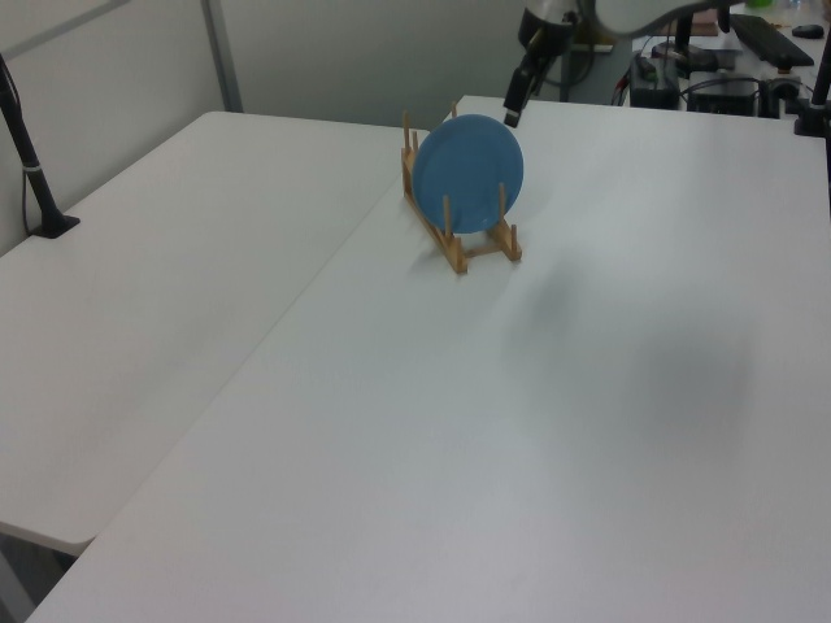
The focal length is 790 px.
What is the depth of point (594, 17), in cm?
91.0
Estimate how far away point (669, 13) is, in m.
0.877
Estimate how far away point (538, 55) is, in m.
1.068
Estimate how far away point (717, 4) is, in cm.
85.9
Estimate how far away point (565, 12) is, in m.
1.007
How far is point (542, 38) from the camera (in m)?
1.048
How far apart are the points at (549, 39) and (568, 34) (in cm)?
2.5
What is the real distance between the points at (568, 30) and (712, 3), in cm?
22.1
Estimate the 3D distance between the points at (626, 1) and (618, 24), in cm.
2.7
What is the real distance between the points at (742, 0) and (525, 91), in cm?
30.6
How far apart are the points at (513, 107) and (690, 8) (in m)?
0.291
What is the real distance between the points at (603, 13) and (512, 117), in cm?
26.2
